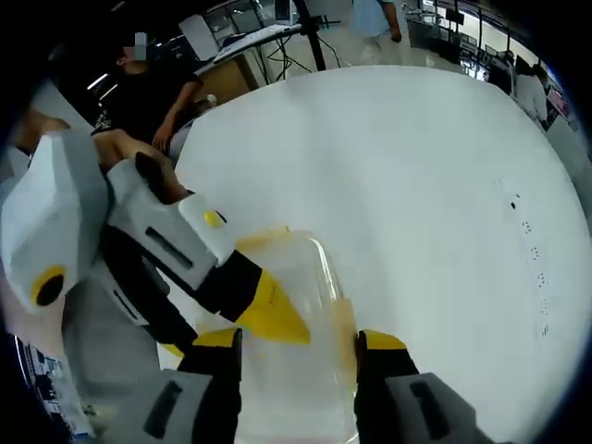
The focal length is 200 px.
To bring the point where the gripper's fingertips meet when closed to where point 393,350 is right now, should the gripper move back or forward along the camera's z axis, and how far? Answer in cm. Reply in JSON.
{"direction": "back", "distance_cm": 5.4}

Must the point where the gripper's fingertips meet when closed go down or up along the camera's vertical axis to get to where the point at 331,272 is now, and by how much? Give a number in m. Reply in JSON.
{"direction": "up", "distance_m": 0.021}

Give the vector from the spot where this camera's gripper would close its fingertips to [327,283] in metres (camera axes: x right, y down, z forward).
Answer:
(0.019, -0.010, 0.066)

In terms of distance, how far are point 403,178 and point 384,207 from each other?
0.054 meters

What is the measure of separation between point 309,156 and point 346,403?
311 mm

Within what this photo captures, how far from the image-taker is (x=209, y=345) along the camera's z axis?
0.077 meters

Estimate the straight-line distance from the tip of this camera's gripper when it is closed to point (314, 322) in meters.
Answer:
0.062

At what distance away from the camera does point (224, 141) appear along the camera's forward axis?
33.7cm

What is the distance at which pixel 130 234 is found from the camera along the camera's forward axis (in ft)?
0.208

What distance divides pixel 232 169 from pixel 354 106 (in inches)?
9.77

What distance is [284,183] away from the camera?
253 millimetres

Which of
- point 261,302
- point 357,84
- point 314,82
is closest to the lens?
point 261,302

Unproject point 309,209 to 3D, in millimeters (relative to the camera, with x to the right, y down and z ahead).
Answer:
(13, -35, 230)

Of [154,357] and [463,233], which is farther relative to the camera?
[154,357]

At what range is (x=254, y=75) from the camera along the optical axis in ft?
4.240

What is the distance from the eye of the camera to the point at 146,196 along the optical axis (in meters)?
0.060

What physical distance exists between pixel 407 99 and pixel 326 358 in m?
0.456

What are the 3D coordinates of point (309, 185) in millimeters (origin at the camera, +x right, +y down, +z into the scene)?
(14, -69, 242)

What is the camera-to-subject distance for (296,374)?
0.546 feet

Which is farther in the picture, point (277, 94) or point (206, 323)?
point (277, 94)

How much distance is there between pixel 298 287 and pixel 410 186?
0.595 ft

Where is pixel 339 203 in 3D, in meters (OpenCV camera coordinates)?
(0.049, -0.041, 0.223)

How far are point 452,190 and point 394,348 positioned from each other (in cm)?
22.6

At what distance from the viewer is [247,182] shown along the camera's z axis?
10.71 inches

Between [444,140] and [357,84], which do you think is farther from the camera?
[357,84]

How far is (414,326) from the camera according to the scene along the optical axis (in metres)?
0.154

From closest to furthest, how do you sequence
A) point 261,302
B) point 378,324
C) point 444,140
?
1. point 261,302
2. point 378,324
3. point 444,140
